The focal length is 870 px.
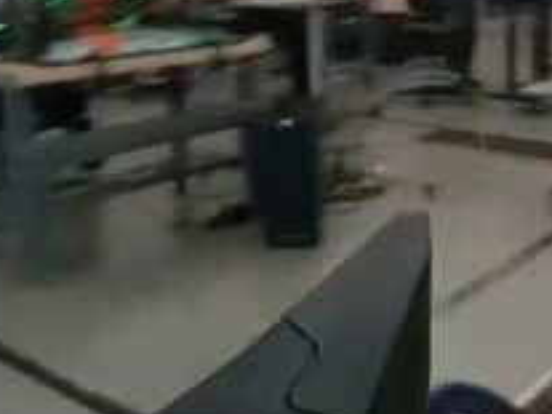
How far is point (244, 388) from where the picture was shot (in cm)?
6.6

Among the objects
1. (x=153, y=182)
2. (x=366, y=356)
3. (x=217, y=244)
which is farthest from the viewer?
(x=153, y=182)

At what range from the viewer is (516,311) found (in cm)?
316.4

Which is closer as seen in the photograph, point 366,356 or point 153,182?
point 366,356

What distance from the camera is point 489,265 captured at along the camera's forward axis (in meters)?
3.570

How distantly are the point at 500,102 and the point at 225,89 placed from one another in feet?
7.782

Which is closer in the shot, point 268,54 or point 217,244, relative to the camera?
point 217,244

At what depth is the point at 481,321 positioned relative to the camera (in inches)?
122.98

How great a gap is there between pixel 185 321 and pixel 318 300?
325.1cm

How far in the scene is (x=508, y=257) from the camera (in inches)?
143.82

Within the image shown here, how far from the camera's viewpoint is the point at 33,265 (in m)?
3.940

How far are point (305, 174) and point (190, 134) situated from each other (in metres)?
0.570

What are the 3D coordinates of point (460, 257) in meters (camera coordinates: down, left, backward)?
(0.220, -0.795, -3.696)

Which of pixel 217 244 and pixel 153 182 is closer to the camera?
pixel 217 244

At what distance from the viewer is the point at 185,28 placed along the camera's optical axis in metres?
4.477

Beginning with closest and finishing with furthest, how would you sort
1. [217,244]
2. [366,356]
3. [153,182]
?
[366,356]
[217,244]
[153,182]

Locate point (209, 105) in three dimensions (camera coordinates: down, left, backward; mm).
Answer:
(-513, 320, -4432)

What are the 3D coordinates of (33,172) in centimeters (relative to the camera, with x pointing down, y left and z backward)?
(-15.4, 97.0, -377.1)

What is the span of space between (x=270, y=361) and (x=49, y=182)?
4.136 m

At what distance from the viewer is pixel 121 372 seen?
2.945 m

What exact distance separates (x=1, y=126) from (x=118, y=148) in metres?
0.483

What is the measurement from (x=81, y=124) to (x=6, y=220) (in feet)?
1.723

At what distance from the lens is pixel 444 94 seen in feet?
20.361
